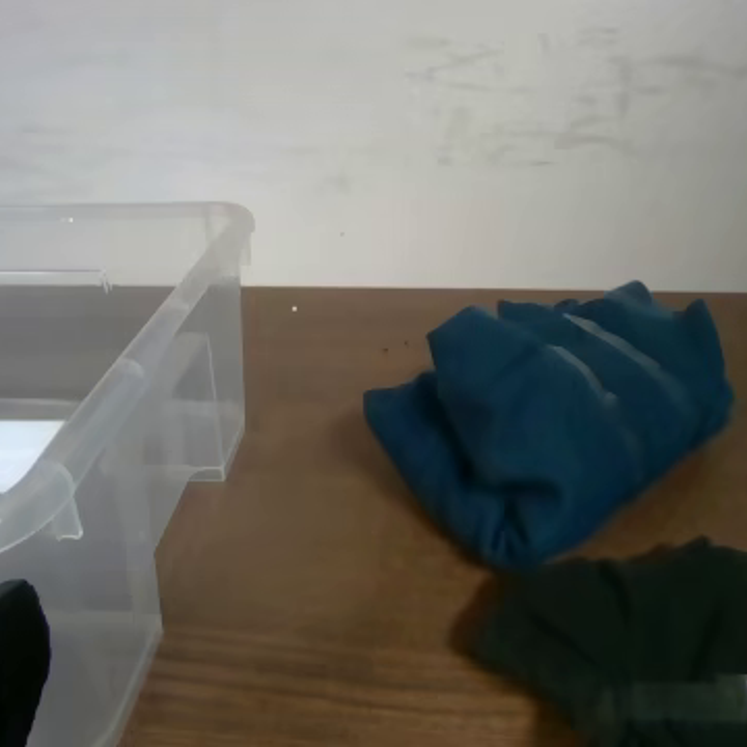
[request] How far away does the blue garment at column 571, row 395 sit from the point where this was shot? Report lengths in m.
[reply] 0.304 m.
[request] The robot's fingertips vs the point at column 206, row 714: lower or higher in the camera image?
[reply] Higher.
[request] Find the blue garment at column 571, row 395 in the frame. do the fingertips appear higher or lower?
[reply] Lower.
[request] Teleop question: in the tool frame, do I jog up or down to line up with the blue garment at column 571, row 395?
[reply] Down.
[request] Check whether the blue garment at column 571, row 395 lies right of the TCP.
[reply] Yes.
